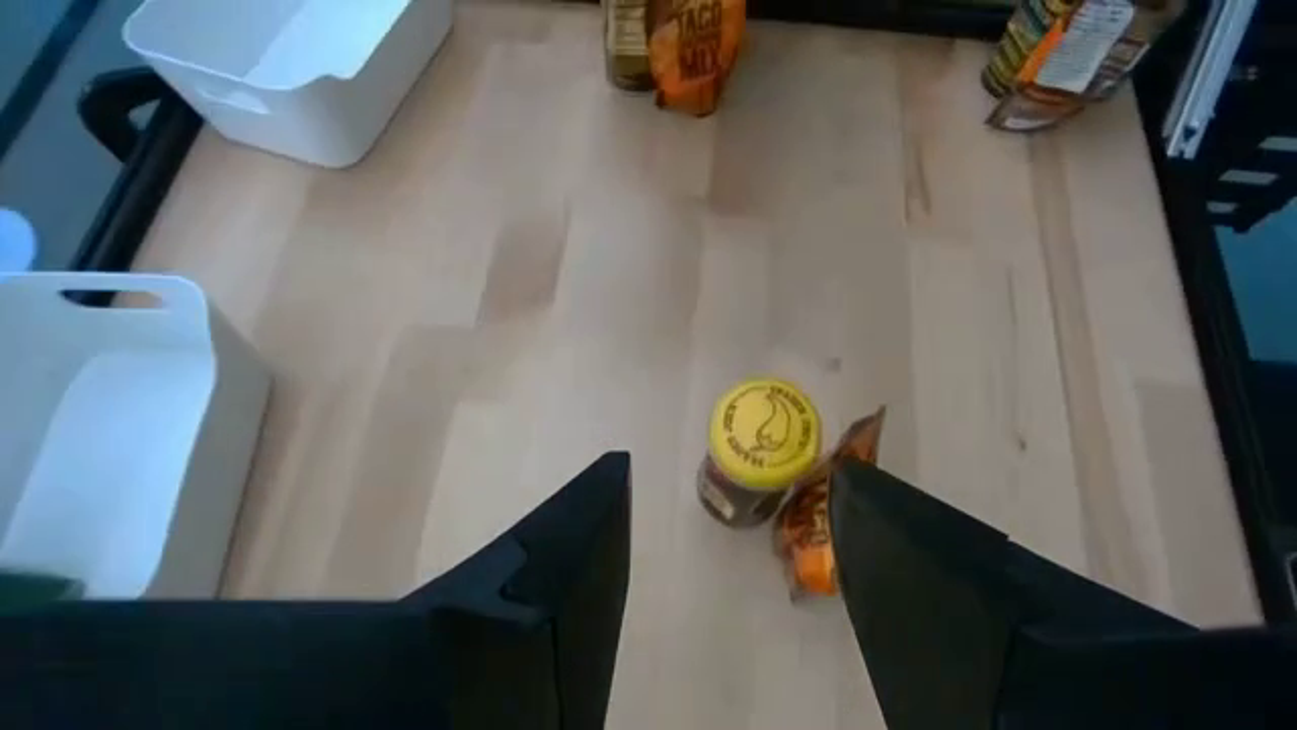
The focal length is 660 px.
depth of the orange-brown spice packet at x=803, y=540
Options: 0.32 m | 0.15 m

0.32 m

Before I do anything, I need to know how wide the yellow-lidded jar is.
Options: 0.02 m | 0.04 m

0.04 m

